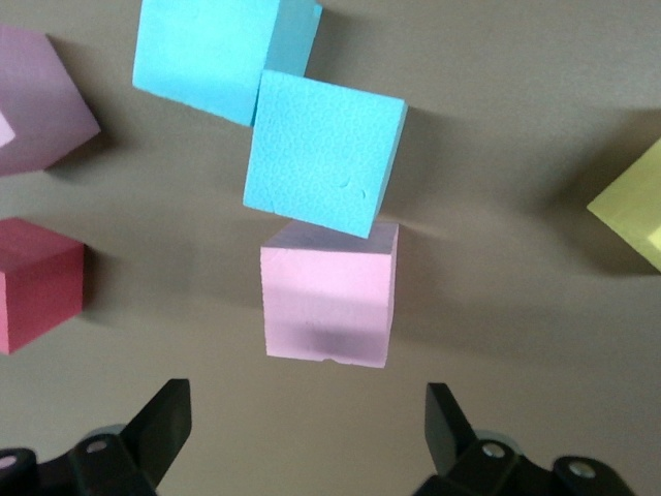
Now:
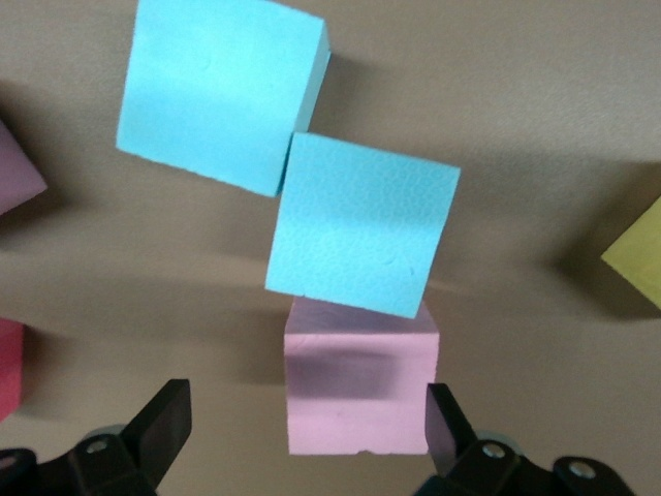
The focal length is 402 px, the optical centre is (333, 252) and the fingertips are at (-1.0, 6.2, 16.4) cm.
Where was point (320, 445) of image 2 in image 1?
[292, 350]
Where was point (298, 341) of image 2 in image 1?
[272, 254]
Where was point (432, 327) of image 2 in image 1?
[389, 250]
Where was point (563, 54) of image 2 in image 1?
out of view
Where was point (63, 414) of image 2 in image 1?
[112, 321]
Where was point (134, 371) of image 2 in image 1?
[165, 288]
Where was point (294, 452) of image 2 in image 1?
[271, 353]
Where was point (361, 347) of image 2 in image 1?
[323, 263]
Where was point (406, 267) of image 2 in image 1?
[358, 190]
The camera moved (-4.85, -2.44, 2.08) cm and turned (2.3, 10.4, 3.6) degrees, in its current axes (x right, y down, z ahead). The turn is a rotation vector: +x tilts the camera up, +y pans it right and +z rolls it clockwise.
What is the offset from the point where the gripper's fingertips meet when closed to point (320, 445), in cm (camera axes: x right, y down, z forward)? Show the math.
Same point in image 1: (292, 350)
Lens distortion: small
Without the rotation = (292, 350) rotated by (-2.3, -10.4, -3.6) degrees = (222, 376)
Shift in x = 222 - 320 = -98 px
Pixels from centre = 222 - 333 = -111 px
Depth = (focal length * move right - pixels from centre * move ahead) / shift = (402 * (-4.85) - (-111) * 2.08) / (-98) = (-1949.7 - (-230.88)) / (-98) = -1718.82 / (-98) = 17.5 cm
Right of the camera = (x - centre x) * depth / focal length = (320 - 333) * 17.5 / 402 = -0.6 cm
Down from the camera = (y - centre y) * depth / focal length = (445 - 252) * 17.5 / 402 = 8.4 cm
From the fingertips = (right, down, depth) - fingertips = (-0.6, 8.4, 17.5) - (-1.0, 6.2, 16.4) = (0.4, 2.2, 1.1) cm
Between the fingers? no
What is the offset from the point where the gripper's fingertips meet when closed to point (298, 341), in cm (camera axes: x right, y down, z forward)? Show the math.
Same point in image 1: (272, 254)
Lens distortion: small
Without the rotation = (272, 254) rotated by (-2.3, -10.4, -3.6) degrees = (195, 277)
Shift in x = 195 - 298 = -103 px
Pixels from centre = 195 - 333 = -138 px
Depth = (focal length * move right - pixels from centre * move ahead) / shift = (402 * (-4.85) - (-138) * 2.08) / (-103) = (-1949.7 - (-287.04)) / (-103) = -1662.66 / (-103) = 16.1 cm
Right of the camera = (x - centre x) * depth / focal length = (298 - 333) * 16.1 / 402 = -1.4 cm
Down from the camera = (y - centre y) * depth / focal length = (341 - 252) * 16.1 / 402 = 3.6 cm
From the fingertips = (right, down, depth) - fingertips = (-1.4, 3.6, 16.1) - (-1.0, 6.2, 16.4) = (-0.4, -2.6, -0.3) cm
Between the fingers? no
